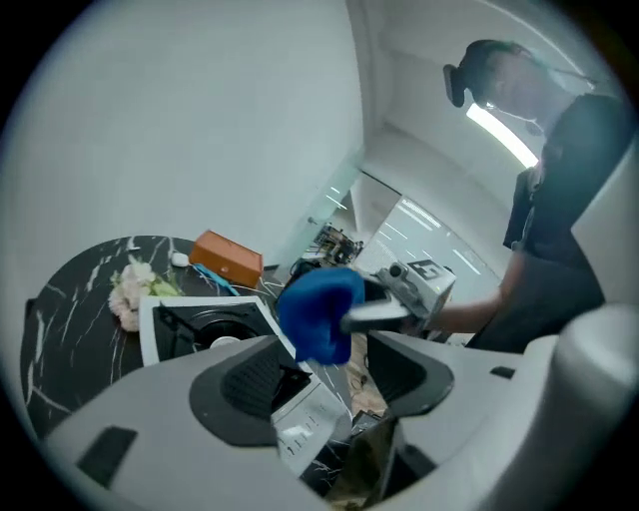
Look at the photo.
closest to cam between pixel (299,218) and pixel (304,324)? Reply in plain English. Pixel (304,324) sits closer.
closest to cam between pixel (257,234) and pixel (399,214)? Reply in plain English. Pixel (257,234) sits closer.
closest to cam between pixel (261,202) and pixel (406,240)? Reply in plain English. Pixel (261,202) sits closer.
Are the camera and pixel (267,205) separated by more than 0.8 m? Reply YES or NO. YES.
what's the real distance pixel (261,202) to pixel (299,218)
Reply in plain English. It's about 0.74 m.
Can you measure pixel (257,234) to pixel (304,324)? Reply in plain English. It comes to 1.58 m.
